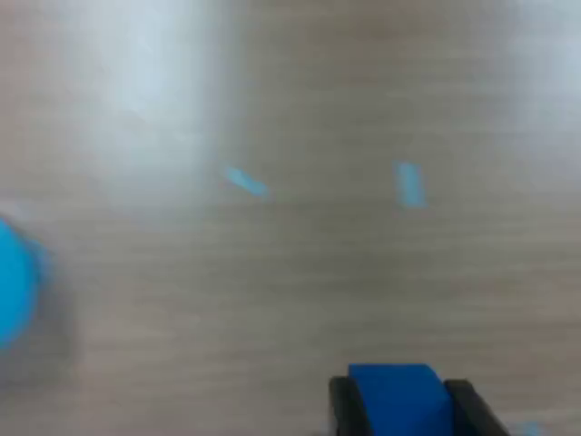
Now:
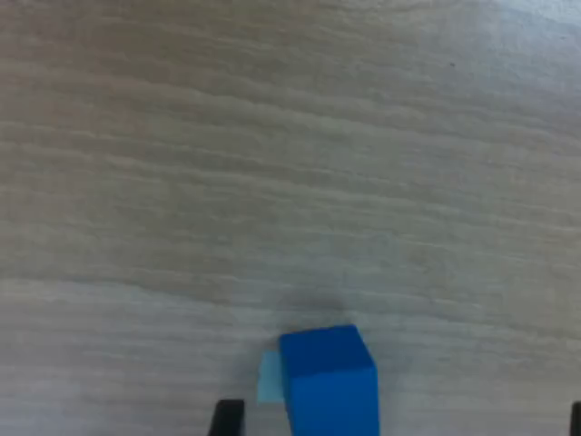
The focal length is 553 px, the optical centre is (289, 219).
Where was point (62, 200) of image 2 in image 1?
out of view
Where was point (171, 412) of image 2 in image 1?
out of view
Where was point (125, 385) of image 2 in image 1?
out of view
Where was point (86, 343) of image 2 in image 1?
out of view
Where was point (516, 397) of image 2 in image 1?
out of view
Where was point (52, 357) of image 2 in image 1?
out of view
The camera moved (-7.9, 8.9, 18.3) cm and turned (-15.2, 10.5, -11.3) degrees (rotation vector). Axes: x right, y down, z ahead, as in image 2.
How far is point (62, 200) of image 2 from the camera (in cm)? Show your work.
Match in image 1: out of view, so can't triangulate
Depth by eye: about 15.4 cm
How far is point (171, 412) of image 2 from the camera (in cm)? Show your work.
Match in image 1: out of view, so can't triangulate
Depth by eye: about 18.0 cm
